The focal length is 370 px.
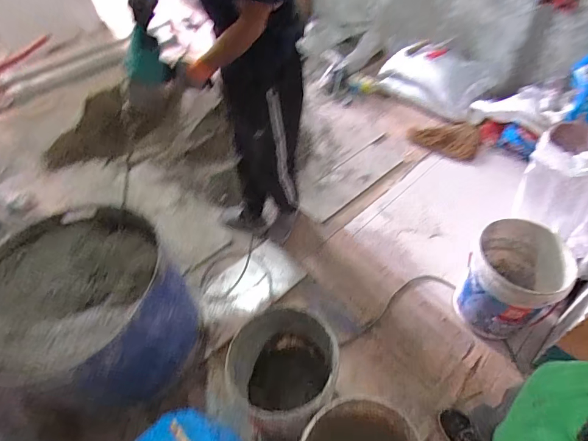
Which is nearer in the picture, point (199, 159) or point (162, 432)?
point (162, 432)

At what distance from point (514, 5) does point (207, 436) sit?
1.87 m

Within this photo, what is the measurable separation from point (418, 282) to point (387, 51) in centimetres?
141.3

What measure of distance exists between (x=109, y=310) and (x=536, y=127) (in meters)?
1.77

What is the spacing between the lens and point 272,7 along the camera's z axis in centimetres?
85.0

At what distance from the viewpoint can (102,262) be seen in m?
1.14

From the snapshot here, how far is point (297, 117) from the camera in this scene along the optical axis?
6.749 ft

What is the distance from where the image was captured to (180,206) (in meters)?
1.80

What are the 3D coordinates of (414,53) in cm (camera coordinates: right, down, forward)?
(62.0, -86.1, 188.2)

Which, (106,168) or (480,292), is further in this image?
(106,168)

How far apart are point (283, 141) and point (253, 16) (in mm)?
456

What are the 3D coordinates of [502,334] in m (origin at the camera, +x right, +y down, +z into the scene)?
(0.725, 0.395, 1.250)

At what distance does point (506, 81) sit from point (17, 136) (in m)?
2.58

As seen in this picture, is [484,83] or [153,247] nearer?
[153,247]

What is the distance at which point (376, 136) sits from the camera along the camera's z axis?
199.9 centimetres

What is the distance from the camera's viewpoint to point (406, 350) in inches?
51.44

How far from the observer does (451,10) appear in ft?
5.31

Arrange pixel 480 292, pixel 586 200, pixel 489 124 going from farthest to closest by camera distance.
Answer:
pixel 489 124, pixel 480 292, pixel 586 200

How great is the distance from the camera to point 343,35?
2.23 meters

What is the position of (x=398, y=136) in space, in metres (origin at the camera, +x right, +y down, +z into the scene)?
(0.555, -0.442, 1.934)

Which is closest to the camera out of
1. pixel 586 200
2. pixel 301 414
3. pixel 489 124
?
pixel 301 414

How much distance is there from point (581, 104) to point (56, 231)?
1.88m

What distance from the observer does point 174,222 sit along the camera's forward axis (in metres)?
1.85
